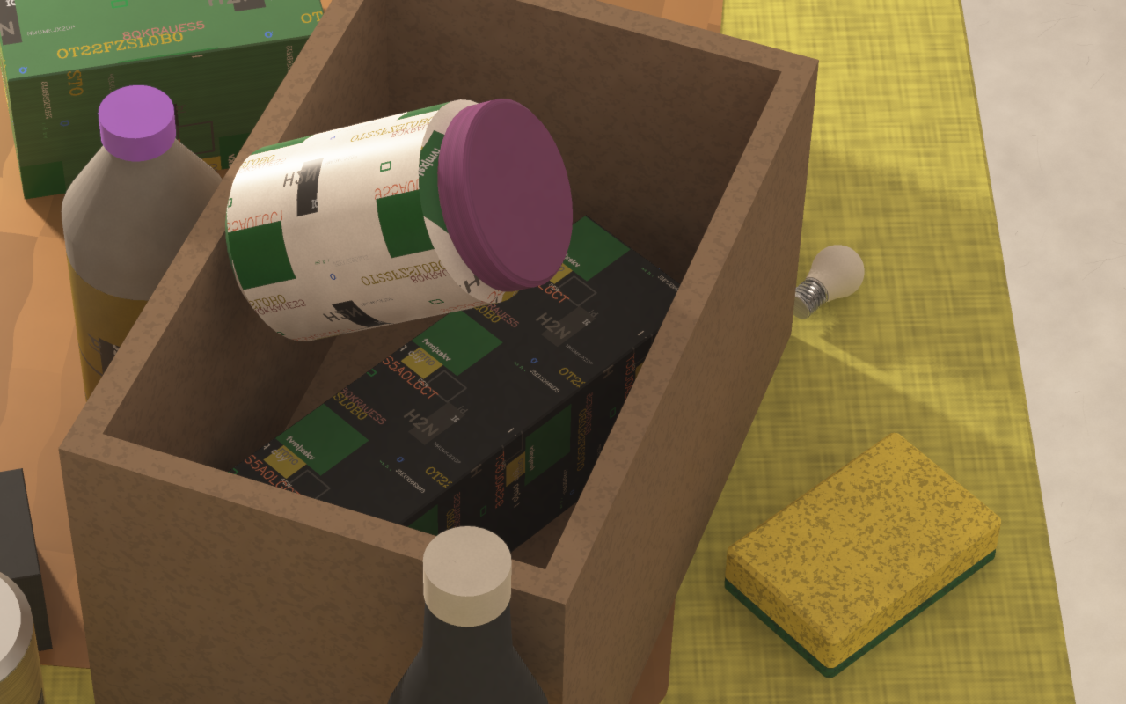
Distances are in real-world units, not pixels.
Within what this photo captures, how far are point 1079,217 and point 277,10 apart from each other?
1109 mm

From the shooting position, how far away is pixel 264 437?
4.852ft

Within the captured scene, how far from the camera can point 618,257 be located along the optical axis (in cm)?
147.3

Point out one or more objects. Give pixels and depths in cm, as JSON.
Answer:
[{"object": "sponge", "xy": [861, 553], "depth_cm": 143.6}]

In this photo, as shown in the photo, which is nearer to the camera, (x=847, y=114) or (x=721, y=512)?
(x=721, y=512)

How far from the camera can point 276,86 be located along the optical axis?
62.16 inches

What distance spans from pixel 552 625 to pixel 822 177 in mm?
429

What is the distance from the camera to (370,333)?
5.059 ft

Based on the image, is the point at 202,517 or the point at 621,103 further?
the point at 621,103

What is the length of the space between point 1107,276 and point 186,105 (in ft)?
3.608

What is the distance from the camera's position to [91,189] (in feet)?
4.582

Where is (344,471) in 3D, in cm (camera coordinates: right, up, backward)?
(-8.8, -4.8, -139.3)

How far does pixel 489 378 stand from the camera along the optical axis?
142.6cm

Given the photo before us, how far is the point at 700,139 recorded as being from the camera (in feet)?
4.801

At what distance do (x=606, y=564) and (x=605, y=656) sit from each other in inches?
2.49

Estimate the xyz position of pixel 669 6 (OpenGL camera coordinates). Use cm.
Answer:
(5.2, 16.9, -169.0)

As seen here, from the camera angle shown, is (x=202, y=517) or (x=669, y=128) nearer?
(x=202, y=517)

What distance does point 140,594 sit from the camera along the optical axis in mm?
1331
